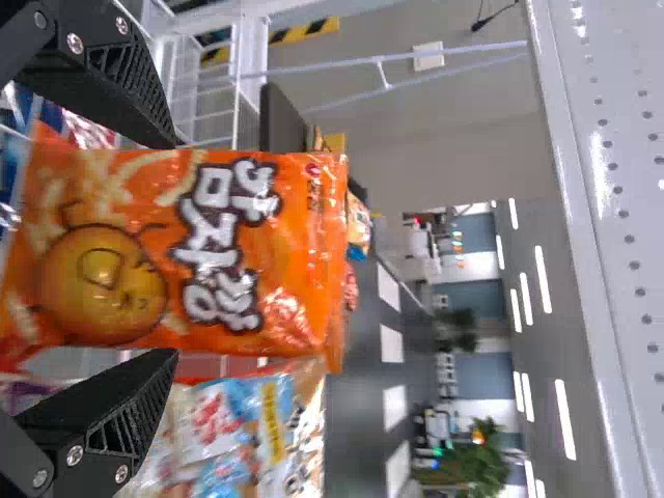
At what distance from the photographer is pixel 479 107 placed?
1497 mm

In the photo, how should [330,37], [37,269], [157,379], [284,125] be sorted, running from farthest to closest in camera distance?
1. [330,37]
2. [284,125]
3. [37,269]
4. [157,379]

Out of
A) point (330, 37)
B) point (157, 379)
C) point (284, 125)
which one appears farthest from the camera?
point (330, 37)

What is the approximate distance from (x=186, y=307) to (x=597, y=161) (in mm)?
275

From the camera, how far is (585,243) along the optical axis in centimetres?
25.0

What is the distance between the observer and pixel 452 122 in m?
1.526

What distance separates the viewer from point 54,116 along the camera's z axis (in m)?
0.320

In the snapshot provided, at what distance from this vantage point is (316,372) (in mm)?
261

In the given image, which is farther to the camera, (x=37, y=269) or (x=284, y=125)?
(x=284, y=125)

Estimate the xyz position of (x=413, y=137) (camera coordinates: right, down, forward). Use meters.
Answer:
(0.294, -0.420, 1.567)

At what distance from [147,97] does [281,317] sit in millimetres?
156

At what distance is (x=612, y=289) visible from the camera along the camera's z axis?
23.9 cm

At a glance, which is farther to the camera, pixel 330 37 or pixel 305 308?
pixel 330 37

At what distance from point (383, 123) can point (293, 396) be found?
4.956 feet

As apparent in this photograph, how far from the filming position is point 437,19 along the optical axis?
5.484 feet

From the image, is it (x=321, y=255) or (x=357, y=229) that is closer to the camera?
(x=321, y=255)

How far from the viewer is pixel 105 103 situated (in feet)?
0.407

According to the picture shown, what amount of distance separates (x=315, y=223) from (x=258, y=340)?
87 mm

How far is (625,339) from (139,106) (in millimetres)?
267

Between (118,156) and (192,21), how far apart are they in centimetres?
20.6

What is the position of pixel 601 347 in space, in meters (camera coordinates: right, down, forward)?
(0.152, 0.058, 0.233)

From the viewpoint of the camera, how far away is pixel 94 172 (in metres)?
0.267

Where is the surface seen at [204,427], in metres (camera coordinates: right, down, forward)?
(-0.072, 0.099, 0.221)
